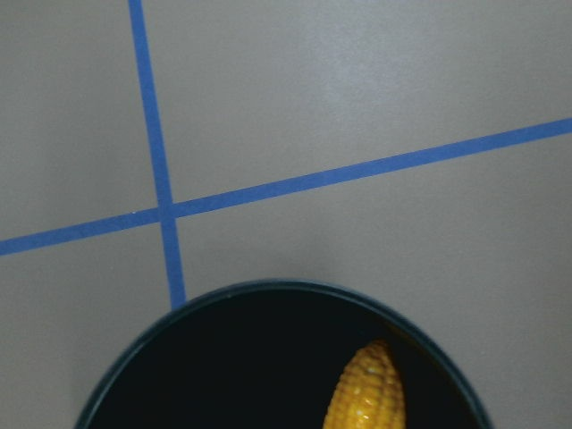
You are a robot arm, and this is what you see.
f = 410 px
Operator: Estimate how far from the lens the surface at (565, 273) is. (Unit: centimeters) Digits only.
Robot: 25.2
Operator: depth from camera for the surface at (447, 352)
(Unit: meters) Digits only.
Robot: 0.245
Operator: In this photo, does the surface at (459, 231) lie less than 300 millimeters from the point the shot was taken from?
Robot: yes
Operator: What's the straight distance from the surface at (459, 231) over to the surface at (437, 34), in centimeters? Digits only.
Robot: 14.2
